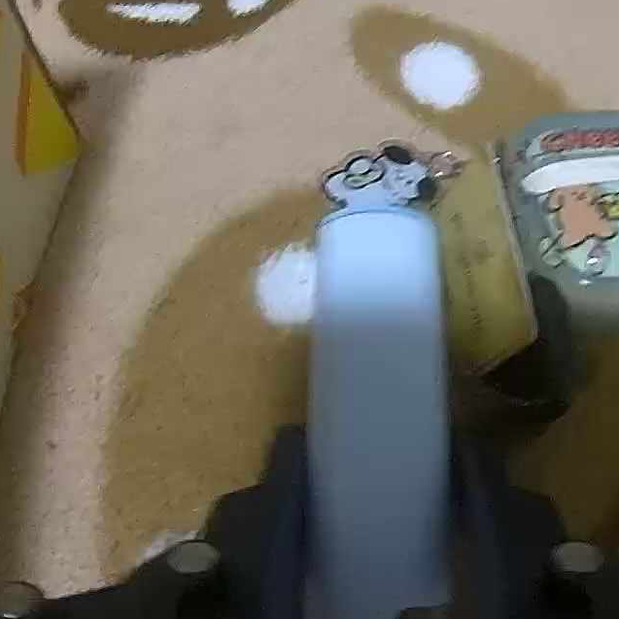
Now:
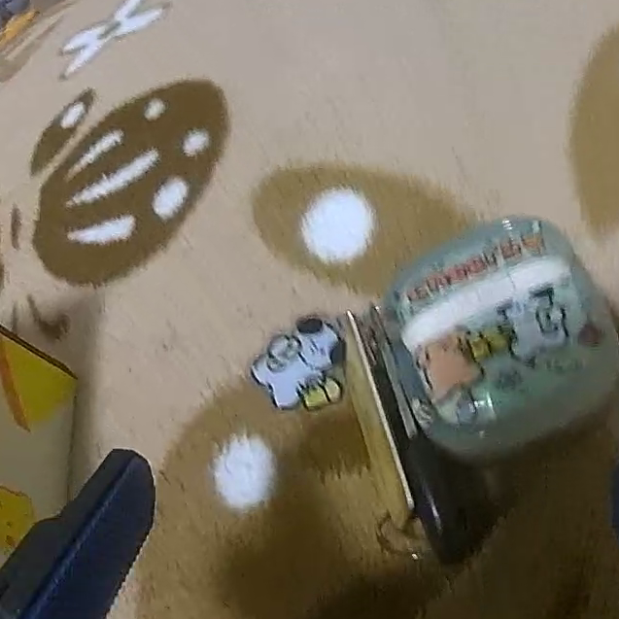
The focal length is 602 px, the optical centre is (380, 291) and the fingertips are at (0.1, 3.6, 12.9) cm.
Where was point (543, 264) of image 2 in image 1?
out of view
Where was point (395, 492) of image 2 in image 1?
[509, 327]
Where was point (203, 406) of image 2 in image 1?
[256, 204]
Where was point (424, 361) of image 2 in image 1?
[555, 206]
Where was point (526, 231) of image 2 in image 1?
out of view
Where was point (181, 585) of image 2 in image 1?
[183, 402]
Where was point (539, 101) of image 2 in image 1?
out of view
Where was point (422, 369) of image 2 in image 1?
[551, 213]
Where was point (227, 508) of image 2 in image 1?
[265, 321]
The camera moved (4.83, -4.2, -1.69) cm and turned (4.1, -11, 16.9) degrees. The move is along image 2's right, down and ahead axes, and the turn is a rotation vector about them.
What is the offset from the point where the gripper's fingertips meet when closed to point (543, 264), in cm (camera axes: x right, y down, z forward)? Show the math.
Same point in image 1: out of view, so can't triangulate
Depth by eye ≈ 14.3 cm
Right of the camera = (x - centre x) · depth / focal length = (543 - 380) · 14.3 / 602 = 3.9 cm
Down from the camera = (y - centre y) · depth / focal length = (264 - 291) · 14.3 / 602 = -0.6 cm
From the fingertips = (right, down, depth) - fingertips = (3.9, -0.6, 14.3) - (0.1, 3.6, 12.9) = (3.8, -4.2, 1.4) cm
If I closed now, would that point be between the fingertips? no
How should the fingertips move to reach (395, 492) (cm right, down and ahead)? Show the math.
Same point in image 1: (509, 327)
Lens distortion: small
With the camera's turn undone = (509, 327) rotated by (-4.1, 11, -16.9) degrees = (648, 314)
Parallax in x = 648 - 395 = 253 px
Pixels from centre = 648 - 380 = 268 px
Depth = (focal length · move right - pixels from centre · move ahead) / parallax = (602 · 4.83 - 268 · (-1.69)) / 253 = (2907.66 - (-452.92)) / 253 = 3360.58 / 253 = 13.3 cm
Right of the camera ≈ 0.3 cm
Down from the camera ≈ 4.6 cm
From the fingertips = (right, down, depth) - fingertips = (0.3, 4.6, 13.3) - (0.1, 3.6, 12.9) = (0.2, 1.0, 0.4) cm
If I closed now, would that point be between the fingertips? maybe
